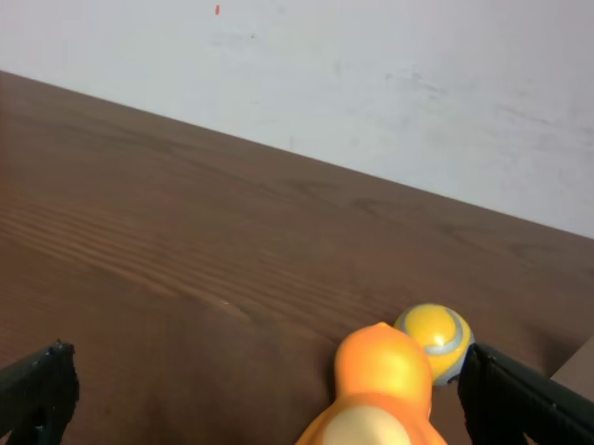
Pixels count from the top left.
Point the gripper at the orange toy at pixel (376, 414): going by the camera picture, up or down?
=> down
hmm, the rounded yellow toy at pixel (434, 325)... left of my hand or right?
=> right
Is the orange toy at pixel (376, 414) right of the gripper or left of it?
=> right
If the end effector travels 99 millimetres straight along where it's pointed, does it stop short of the rounded yellow toy at pixel (434, 325)? Return a boolean.
=> true
